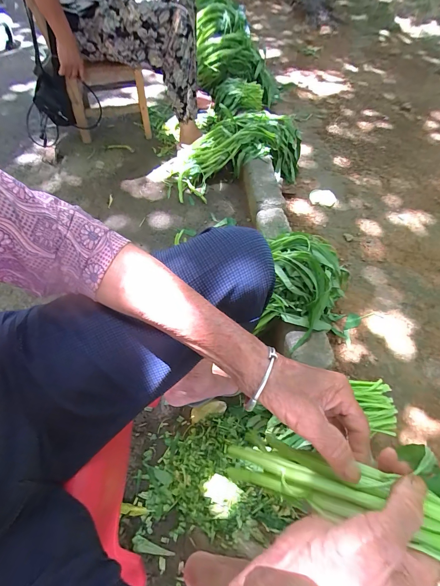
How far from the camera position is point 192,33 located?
3.182ft

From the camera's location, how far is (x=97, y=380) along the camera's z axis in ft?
1.066

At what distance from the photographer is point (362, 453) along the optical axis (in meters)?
0.247

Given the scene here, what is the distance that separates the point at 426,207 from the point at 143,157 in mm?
1144

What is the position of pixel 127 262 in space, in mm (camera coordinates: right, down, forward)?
(-89, -29, 283)

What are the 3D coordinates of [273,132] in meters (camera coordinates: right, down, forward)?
(0.189, -0.561, 1.028)

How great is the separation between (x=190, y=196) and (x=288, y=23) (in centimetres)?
179.8

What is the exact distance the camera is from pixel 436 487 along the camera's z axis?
22.8 centimetres

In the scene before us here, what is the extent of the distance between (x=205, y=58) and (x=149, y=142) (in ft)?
1.506

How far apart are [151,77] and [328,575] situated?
197.3 cm

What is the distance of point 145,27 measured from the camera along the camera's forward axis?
0.937 meters

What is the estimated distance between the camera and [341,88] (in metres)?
1.655

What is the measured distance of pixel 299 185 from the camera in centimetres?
113.6

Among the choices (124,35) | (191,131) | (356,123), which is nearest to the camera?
(124,35)

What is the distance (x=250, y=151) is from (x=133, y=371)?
0.938m

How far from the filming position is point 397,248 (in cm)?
97.5

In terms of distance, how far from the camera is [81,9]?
2.945 ft

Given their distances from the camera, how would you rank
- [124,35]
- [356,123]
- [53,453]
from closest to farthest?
[53,453], [124,35], [356,123]

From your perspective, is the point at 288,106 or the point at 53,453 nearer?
the point at 53,453

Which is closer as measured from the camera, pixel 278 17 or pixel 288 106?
pixel 288 106

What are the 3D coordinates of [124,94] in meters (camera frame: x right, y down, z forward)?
(-0.481, -1.002, 1.481)

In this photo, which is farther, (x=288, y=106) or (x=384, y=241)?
(x=288, y=106)

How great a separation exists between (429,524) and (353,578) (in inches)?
3.10
